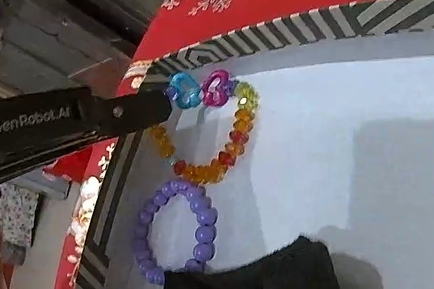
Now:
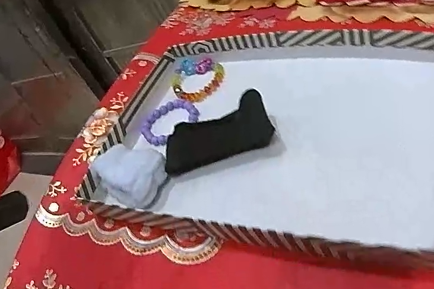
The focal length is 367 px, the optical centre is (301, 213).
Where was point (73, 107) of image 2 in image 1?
hidden
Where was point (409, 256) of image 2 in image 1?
out of view
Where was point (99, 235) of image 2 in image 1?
out of view
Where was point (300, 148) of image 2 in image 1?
out of view
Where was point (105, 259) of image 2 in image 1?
out of view
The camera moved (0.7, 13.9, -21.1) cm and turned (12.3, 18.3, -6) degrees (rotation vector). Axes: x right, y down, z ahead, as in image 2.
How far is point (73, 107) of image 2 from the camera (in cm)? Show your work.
Match in image 1: hidden, so can't triangulate
Depth by eye ~ 129.2 cm
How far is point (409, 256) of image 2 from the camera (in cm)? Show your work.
Match in image 1: out of view, so can't triangulate
Depth by eye ~ 21.7 cm
